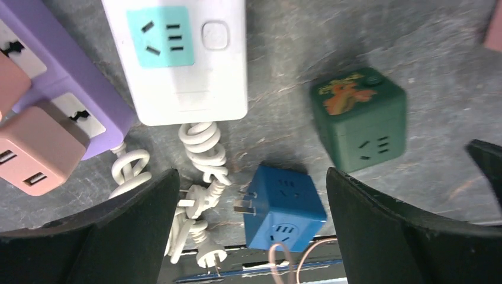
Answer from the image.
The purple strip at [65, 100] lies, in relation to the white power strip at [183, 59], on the left side of it in the image.
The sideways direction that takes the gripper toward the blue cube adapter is right.
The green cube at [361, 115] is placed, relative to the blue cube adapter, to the right in this shot.
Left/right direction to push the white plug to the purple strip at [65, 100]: left.
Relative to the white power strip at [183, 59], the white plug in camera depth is farther.
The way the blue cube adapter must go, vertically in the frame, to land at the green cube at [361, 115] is up.
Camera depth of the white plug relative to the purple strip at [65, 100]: farther.
